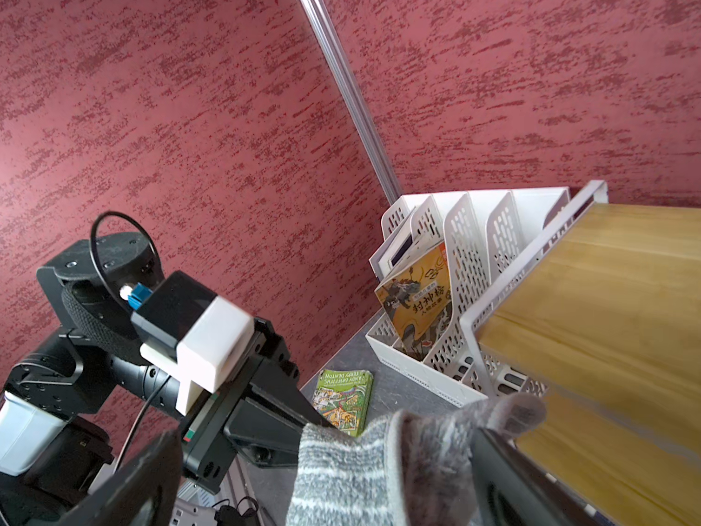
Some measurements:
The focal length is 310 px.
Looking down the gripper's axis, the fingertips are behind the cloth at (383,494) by 1.9 cm.
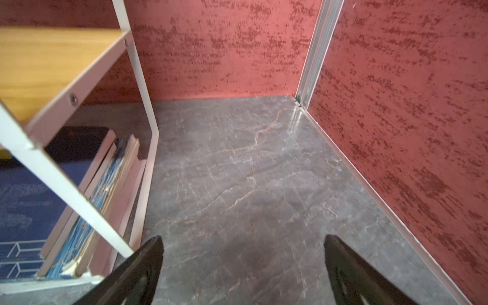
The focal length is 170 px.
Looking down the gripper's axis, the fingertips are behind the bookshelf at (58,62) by 8.2 cm.
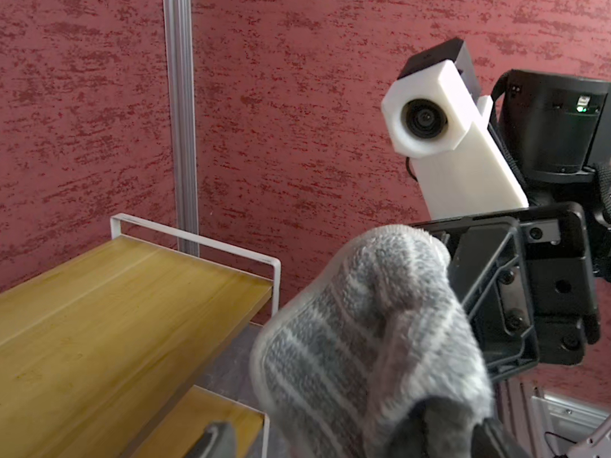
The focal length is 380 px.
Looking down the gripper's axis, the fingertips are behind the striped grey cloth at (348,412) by 2.8 cm.
